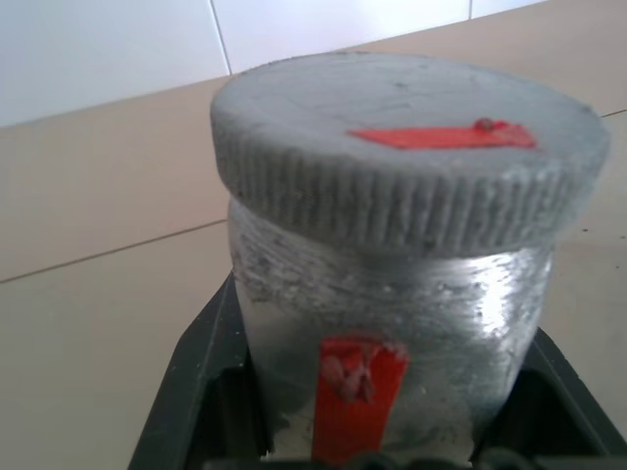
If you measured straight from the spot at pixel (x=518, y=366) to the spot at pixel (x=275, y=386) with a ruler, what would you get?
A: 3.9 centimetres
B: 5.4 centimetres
A
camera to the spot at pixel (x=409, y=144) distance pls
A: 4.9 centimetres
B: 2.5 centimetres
A
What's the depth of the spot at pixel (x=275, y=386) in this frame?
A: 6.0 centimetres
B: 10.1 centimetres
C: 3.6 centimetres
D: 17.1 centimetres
A
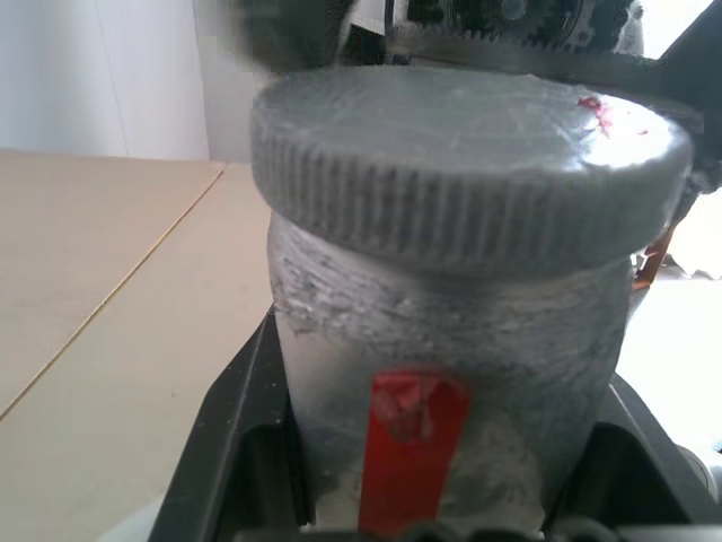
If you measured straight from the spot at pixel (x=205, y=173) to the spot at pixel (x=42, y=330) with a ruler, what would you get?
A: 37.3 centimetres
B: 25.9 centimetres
A
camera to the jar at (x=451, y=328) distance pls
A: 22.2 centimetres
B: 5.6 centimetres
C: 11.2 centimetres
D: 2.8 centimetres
B
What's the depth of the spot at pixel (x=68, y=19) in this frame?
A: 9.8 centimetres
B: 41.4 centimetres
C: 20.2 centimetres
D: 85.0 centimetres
D
